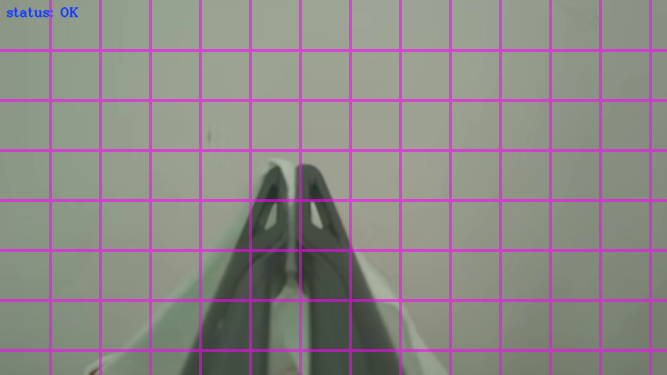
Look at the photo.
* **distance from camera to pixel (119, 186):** 34.2 cm
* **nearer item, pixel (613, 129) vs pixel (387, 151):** pixel (387, 151)
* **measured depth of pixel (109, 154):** 33.2 cm
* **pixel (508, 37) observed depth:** 49.6 cm
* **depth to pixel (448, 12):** 45.1 cm
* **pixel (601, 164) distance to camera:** 63.1 cm
